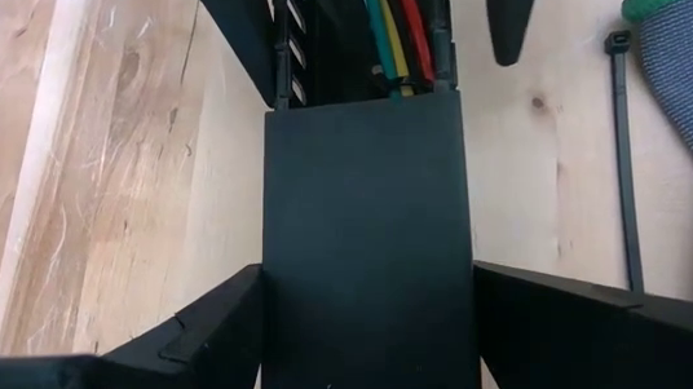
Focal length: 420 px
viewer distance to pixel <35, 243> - 6.4 inches
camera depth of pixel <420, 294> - 3.5 inches
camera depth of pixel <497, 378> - 3.4 inches
